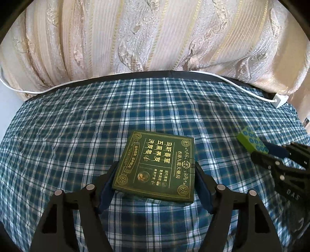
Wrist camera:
### What's the camera-distance offset of the cream patterned curtain located at (155, 39) beyond the flat dark green box located at (157, 167)?
a: 23.3 cm b: 12.4 cm c: 43.9 cm d: 82.5 cm
b

### Give the depth of pixel (222, 75) relative to the camera.
a: 29.2 cm b: 13.6 cm
a

### the camera and pixel (136, 152) less than 20 cm apart?
a: Yes b: No
a

### I need to know: is pixel (91, 116) over 30 cm from the camera?
a: No b: Yes
a

